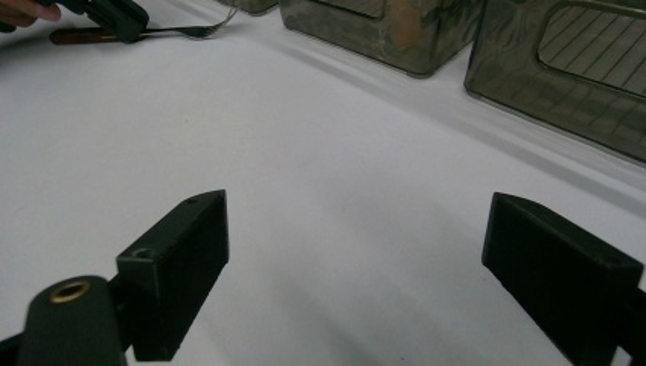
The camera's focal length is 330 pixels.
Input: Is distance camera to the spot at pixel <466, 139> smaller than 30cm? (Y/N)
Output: Y
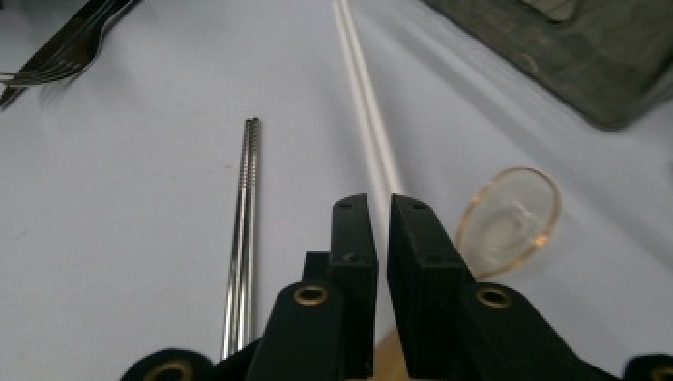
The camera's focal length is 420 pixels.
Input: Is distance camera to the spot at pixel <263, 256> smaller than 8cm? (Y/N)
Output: N
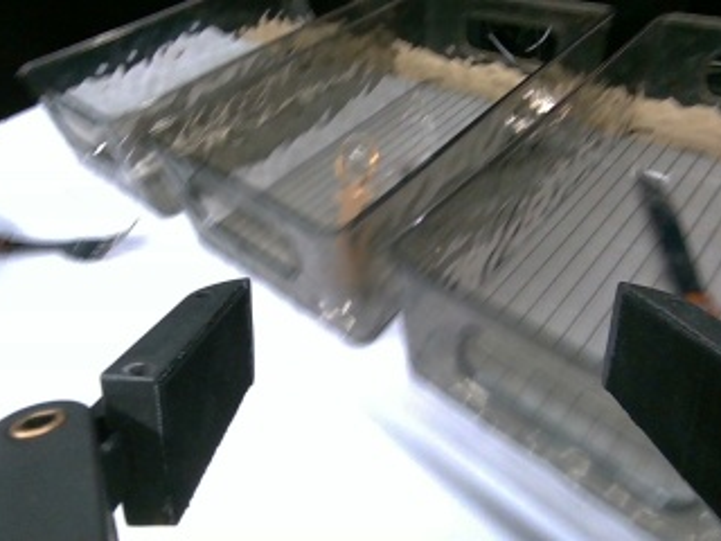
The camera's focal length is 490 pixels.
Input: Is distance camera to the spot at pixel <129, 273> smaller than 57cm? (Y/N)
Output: Y
